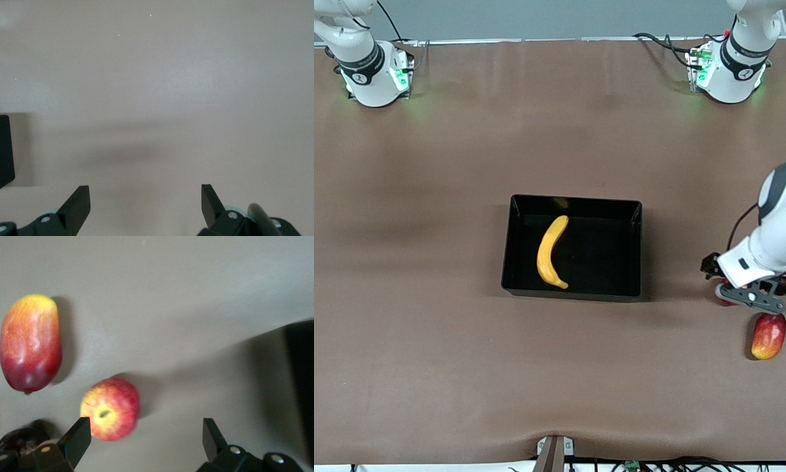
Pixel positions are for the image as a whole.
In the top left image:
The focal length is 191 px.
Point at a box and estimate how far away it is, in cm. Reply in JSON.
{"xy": [5, 147], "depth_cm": 59.5}
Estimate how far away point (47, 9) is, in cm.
57.6
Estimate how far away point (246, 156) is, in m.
0.61
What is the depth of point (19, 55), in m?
0.59
